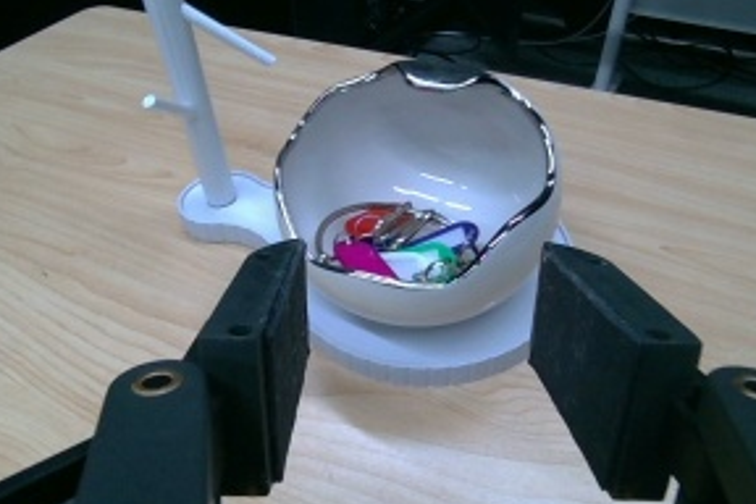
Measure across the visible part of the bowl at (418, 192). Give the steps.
Actual size ≈ 12.4 cm
Edges: (416, 61), (416, 324)
Size in pixels = 324 - 61 = 263 px
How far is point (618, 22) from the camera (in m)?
1.45
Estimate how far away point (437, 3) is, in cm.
185.4
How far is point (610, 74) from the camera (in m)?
1.55
